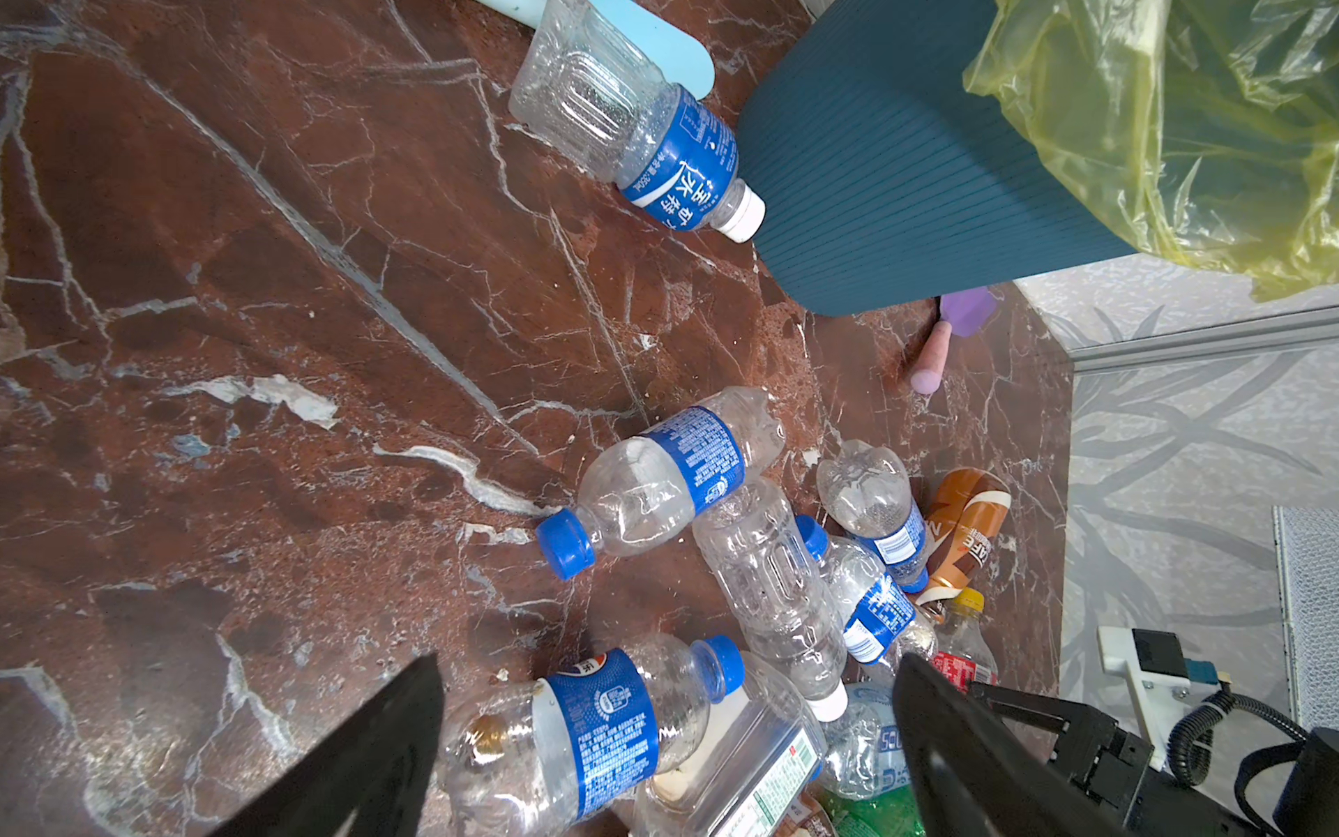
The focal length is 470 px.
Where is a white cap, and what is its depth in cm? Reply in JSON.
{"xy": [746, 219], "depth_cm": 30.5}
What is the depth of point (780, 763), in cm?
25.6
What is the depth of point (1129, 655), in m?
0.353
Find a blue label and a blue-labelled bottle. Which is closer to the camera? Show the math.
Blue label: pixel (685, 178), depth ≈ 26.6 cm
Blue-labelled bottle: pixel (597, 102), depth ≈ 23.8 cm
Comparison: 23.8 < 26.6
Closer: blue-labelled bottle
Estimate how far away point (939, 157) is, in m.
0.246
